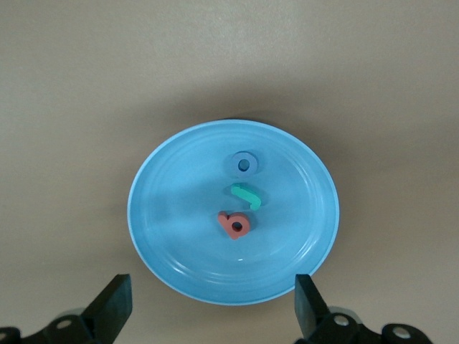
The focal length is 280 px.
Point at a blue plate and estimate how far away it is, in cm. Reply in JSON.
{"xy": [164, 208], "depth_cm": 27.3}
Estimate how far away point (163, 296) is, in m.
0.323
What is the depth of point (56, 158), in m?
0.264
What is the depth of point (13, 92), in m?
0.242
